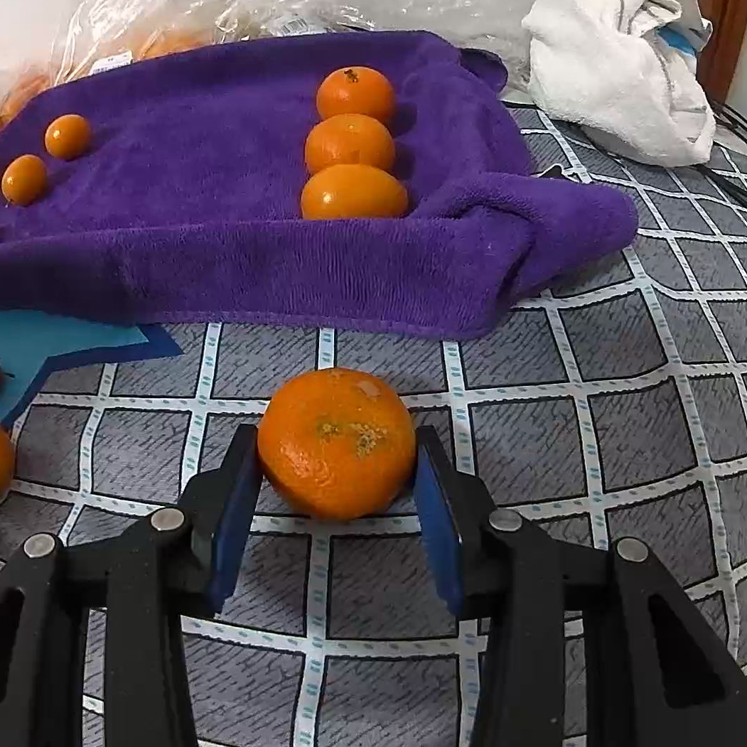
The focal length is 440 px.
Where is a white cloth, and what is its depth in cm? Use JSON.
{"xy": [609, 68], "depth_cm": 17.4}
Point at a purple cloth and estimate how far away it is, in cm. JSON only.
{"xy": [186, 122], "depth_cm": 25.5}
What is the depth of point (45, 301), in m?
0.165
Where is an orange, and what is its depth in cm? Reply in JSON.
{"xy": [336, 446], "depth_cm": 10.0}
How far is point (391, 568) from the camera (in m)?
0.108
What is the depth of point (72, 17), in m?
0.295
